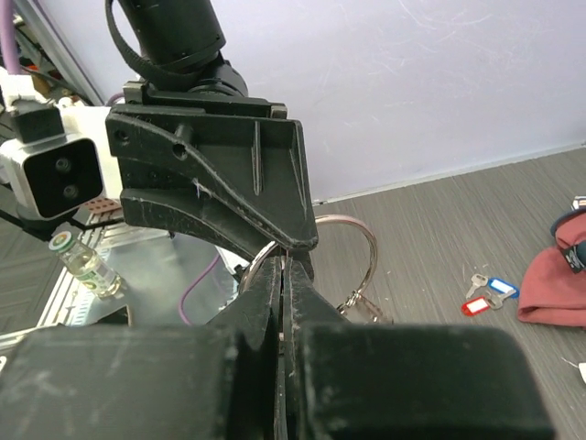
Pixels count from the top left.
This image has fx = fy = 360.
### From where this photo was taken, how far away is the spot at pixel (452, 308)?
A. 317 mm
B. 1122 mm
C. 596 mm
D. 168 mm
C

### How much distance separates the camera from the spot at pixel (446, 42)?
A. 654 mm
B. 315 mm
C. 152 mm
A

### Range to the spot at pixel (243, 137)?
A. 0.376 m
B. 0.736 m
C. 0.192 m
C

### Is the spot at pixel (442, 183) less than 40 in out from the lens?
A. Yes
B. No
A

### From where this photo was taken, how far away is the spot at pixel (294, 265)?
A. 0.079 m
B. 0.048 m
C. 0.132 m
C

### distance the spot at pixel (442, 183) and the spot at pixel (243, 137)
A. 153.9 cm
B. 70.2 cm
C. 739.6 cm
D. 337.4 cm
B

